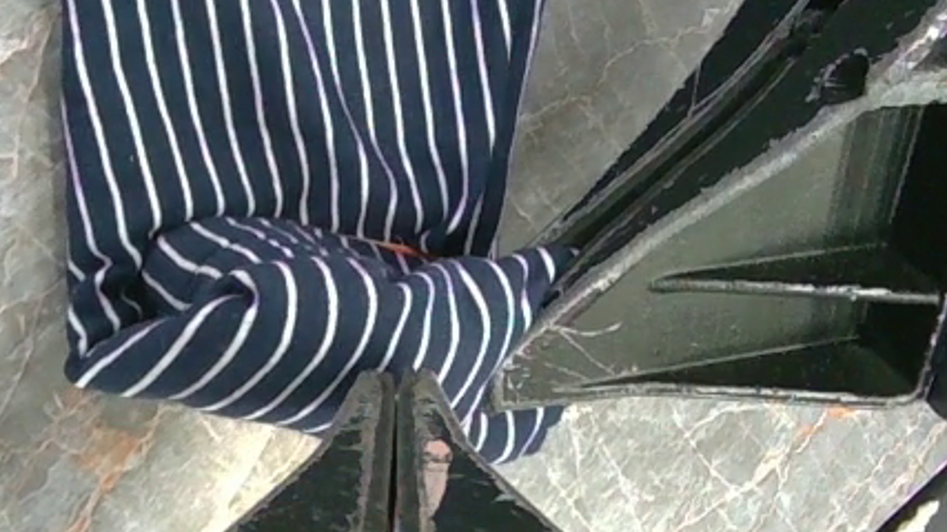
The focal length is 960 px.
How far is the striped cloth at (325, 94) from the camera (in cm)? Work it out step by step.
True size ≈ 9.6 cm
Edges: (62, 89), (518, 99)
Size in pixels = sqrt((518 - 62)^2 + (99 - 89)^2) = 456 px
Distance from the camera = focal length * true size / size in pixels = 960 * 9.6 / 456 = 20.2 cm
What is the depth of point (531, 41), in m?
0.216
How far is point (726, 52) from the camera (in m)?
0.171
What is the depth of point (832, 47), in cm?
15.0
